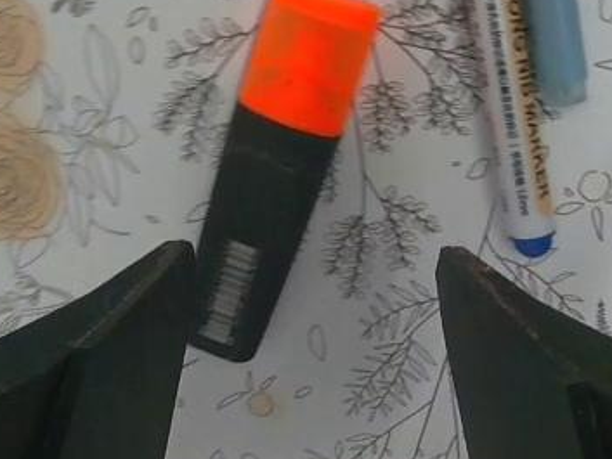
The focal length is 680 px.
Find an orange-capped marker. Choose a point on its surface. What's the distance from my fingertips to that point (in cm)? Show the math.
Where the fingertips would meet: pixel (314, 258), depth ~ 14.9 cm
Orange-capped marker: pixel (318, 32), depth ~ 15.6 cm
Forward = object depth - fingertip depth = 15.6 - 14.9 = 0.7 cm
Right of the fingertips ~ 0.1 cm
Down from the fingertips ~ -5.1 cm
Total distance = sqrt(forward**2 + right**2 + down**2) = sqrt(0.7**2 + 0.1**2 + (-5.1)**2) = 5.1 cm
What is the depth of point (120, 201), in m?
0.194
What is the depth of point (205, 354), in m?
0.205
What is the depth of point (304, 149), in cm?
16.5
